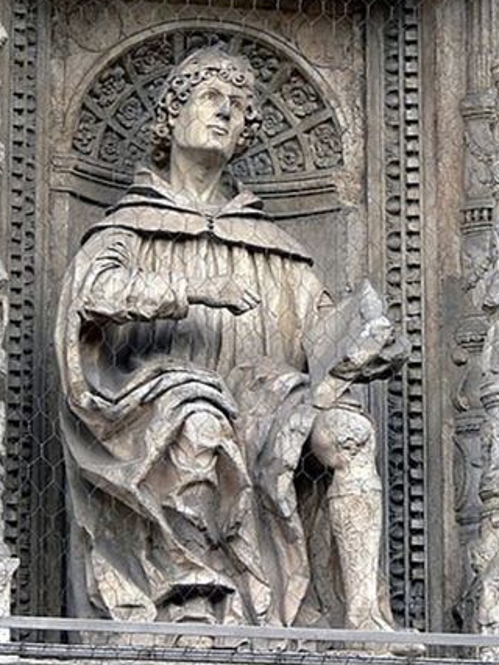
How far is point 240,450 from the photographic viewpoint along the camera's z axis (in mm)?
11420

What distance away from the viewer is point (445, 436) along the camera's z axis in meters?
12.0

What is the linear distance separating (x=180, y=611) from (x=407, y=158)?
1670 mm

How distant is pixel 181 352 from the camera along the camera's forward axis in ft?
38.2

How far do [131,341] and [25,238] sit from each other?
1.73 ft

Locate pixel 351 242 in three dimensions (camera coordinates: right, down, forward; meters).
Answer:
(0.30, -0.26, 12.20)

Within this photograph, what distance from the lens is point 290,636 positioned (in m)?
10.9

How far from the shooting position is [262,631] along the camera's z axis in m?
10.9

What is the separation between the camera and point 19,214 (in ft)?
39.1

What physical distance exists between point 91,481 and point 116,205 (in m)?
0.87

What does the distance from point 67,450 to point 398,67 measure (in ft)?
5.41

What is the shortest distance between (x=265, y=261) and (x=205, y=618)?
111 centimetres

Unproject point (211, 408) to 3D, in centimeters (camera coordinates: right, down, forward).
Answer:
(-10, 20, 1134)

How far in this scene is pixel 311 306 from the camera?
464 inches

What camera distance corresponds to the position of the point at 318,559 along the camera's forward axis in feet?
38.0

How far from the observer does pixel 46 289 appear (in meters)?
11.9

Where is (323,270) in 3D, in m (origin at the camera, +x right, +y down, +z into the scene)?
(0.21, -0.18, 12.22)

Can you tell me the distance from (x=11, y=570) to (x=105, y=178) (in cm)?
149
